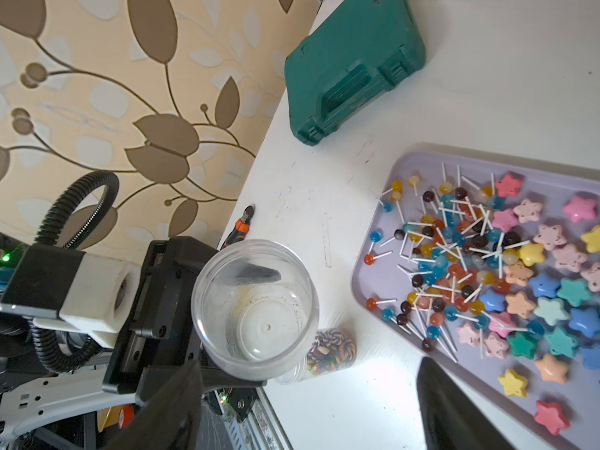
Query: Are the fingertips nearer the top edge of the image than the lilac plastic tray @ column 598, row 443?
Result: yes
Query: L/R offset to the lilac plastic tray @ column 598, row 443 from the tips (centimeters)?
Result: right 24.3 centimeters
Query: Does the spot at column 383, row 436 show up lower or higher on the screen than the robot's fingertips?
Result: lower
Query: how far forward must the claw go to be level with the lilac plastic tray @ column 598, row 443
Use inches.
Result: 2.7 inches
